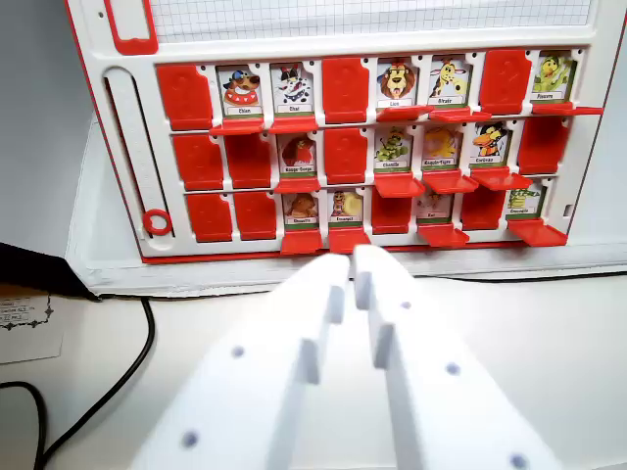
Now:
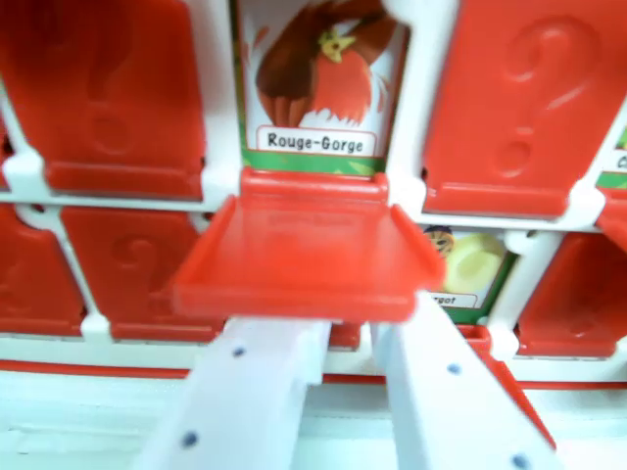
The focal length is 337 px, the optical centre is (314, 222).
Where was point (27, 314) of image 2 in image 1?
[215, 230]
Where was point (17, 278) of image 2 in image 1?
[215, 216]
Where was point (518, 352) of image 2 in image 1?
[373, 233]
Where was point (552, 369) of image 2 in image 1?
[389, 239]
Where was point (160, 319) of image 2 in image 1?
[256, 228]
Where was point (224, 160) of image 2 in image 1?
[275, 175]
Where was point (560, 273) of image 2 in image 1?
[375, 200]
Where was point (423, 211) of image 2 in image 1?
[327, 184]
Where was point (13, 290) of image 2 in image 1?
[213, 221]
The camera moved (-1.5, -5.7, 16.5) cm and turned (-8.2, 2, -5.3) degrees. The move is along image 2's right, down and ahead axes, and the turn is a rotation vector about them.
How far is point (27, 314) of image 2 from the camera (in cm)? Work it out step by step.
Same point in image 1: (215, 230)
Lens distortion: small
Without the rotation = (215, 230) rotated by (8.2, -2, 5.3) degrees = (203, 171)
Shift in x = 203 − 27 = 176 px
Pixels from centre = 203 − 314 = -111 px
Depth = (focal length × move right − pixels from centre × move ahead) ÷ shift = (337 × (-1.5) − (-111) × 16.5) ÷ 176 = (-505.5 − (-1831.5)) ÷ 176 = 1326 ÷ 176 = 7.5 cm
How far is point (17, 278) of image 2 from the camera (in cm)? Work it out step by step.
Same point in image 1: (215, 216)
Lens distortion: small
Without the rotation = (215, 216) rotated by (8.2, -2, 5.3) degrees = (204, 157)
Shift in x = 204 − 17 = 187 px
Pixels from centre = 204 − 314 = -110 px
Depth = (focal length × move right − pixels from centre × move ahead) ÷ shift = (337 × (-1.5) − (-110) × 16.5) ÷ 187 = (-505.5 − (-1815)) ÷ 187 = 1309.5 ÷ 187 = 7.0 cm
